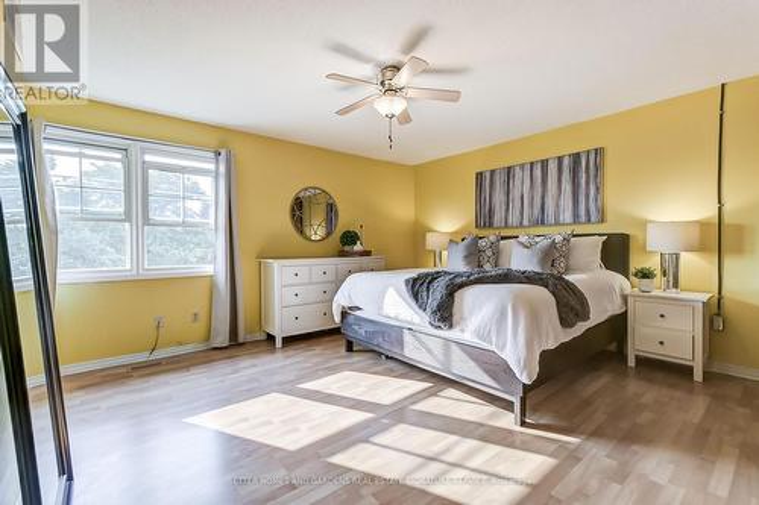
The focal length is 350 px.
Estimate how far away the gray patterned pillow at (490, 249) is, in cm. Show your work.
Edges: (489, 235), (487, 268)
Physical size ≈ 36.8 cm
Size in pixels = √((489 − 487)² + (268 − 235)²) = 33 px
Depth = focal length × physical size / size in pixels = 350 × 36.8 / 33 = 390.3 cm
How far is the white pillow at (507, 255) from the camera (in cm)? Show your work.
Edges: (508, 239), (504, 267)
Physical size ≈ 31.6 cm
Size in pixels = √((508 − 504)² + (267 − 239)²) = 28 px
Depth = focal length × physical size / size in pixels = 350 × 31.6 / 28 = 395.0 cm
